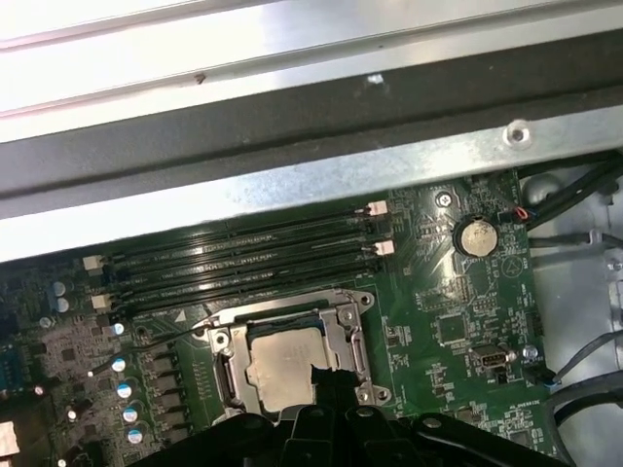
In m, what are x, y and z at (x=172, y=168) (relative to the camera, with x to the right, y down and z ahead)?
(-0.023, -0.012, 0.063)

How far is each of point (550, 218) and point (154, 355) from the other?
0.803 feet

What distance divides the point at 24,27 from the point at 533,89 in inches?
10.91

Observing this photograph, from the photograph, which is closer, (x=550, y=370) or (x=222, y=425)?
(x=222, y=425)

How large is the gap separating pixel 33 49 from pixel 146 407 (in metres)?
0.222

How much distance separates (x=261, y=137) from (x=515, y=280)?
20.7 centimetres

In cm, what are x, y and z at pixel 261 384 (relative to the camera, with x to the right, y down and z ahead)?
(-2.7, 8.1, 21.4)

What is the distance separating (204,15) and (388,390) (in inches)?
9.81

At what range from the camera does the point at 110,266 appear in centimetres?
20.5

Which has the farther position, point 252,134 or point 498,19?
point 498,19

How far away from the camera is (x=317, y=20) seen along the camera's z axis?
232mm

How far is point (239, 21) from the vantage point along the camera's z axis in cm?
23.2

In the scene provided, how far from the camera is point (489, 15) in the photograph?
228mm

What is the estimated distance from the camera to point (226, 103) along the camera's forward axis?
0.061m

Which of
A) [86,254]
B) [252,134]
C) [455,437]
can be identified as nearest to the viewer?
[252,134]

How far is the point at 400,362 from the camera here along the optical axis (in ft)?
0.729

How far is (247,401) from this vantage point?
21.5cm

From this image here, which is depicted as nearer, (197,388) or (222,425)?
(222,425)

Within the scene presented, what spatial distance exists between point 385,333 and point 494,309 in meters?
0.065

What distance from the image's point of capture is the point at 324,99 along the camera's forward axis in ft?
0.202

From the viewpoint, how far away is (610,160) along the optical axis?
22.4 centimetres

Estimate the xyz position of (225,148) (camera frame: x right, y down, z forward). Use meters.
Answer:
(-0.014, -0.015, 0.062)

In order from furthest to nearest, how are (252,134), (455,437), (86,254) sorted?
(86,254)
(455,437)
(252,134)
